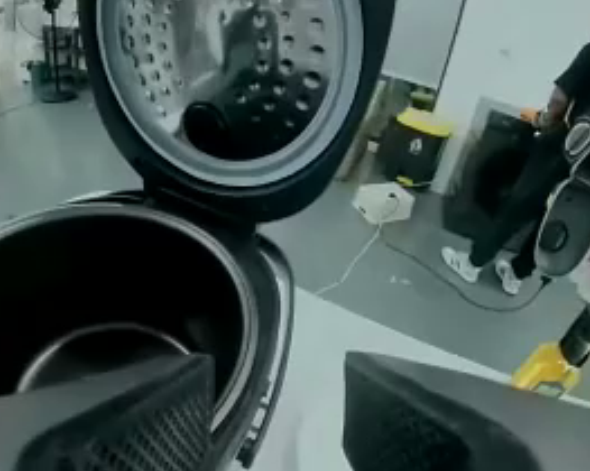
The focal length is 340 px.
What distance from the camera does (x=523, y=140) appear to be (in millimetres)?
1717

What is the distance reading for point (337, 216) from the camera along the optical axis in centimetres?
210.6

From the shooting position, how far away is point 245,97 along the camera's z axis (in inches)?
9.47

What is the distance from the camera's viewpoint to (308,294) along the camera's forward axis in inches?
20.60

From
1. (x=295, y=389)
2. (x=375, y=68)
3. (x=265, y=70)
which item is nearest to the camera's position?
(x=375, y=68)

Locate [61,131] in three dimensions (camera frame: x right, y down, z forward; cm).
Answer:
(-199.9, -84.5, 244.3)

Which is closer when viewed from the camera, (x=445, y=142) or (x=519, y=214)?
(x=519, y=214)

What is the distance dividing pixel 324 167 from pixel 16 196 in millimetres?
2276

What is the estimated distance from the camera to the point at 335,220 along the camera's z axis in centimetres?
206.7

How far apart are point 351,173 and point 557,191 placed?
154.4cm

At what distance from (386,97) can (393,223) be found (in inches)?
53.35

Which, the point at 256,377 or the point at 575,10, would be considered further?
the point at 575,10

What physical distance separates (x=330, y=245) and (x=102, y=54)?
5.538 ft

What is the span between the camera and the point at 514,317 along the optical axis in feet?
5.40

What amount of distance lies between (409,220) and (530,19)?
5.781ft

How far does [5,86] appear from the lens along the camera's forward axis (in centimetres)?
315.1

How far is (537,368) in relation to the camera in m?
0.32

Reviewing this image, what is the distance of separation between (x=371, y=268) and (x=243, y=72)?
5.399ft

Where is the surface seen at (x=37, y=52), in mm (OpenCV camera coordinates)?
(-3091, -2095, 3047)

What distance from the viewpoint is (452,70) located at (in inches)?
92.43

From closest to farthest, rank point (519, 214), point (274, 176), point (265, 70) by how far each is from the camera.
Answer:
point (265, 70), point (274, 176), point (519, 214)

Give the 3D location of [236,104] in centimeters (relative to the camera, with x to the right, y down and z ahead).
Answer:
(-4.5, -10.1, 24.7)

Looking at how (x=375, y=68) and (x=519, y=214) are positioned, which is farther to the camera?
(x=519, y=214)
